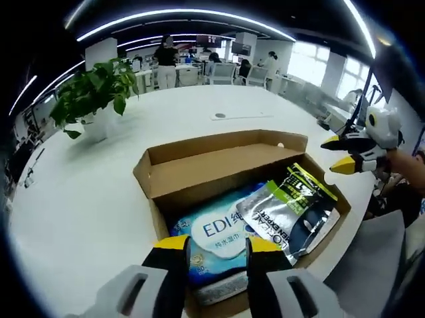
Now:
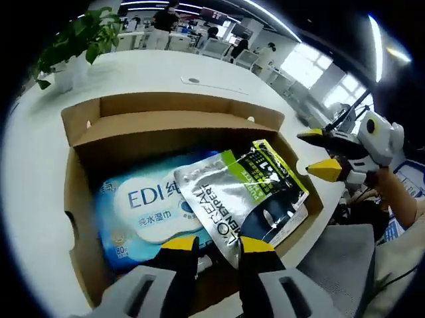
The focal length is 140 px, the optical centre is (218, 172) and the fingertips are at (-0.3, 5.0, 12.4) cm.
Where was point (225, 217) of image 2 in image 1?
[277, 231]
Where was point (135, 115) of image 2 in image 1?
[181, 161]
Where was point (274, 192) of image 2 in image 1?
[310, 205]
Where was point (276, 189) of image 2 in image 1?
[311, 203]
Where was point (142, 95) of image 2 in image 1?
[183, 142]
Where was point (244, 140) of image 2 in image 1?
[281, 168]
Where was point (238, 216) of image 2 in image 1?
[286, 228]
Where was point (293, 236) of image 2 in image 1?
[328, 236]
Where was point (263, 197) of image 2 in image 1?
[302, 210]
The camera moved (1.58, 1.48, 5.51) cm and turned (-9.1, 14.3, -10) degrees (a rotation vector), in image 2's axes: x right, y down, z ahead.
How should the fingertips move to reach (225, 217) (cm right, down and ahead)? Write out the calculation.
Same point in image 1: (277, 231)
Lens distortion: too large to triangulate
Depth ≈ 13.2 cm
Right of the camera ≈ 0.6 cm
Down from the camera ≈ 4.4 cm
From the fingertips = (right, down, depth) − fingertips = (0.6, 4.4, 13.2) − (-0.3, 5.0, 12.4) = (0.9, -0.6, 0.8) cm
Between the fingers? maybe
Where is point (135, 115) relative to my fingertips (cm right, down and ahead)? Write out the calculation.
Same point in image 1: (181, 161)
Lens distortion: too large to triangulate
Depth ≈ 18.8 cm
Right of the camera ≈ -13.9 cm
Down from the camera ≈ -9.5 cm
From the fingertips = (right, down, depth) − fingertips = (-13.9, -9.5, 18.8) − (-0.3, 5.0, 12.4) = (-13.6, -14.5, 6.4) cm
Between the fingers? no
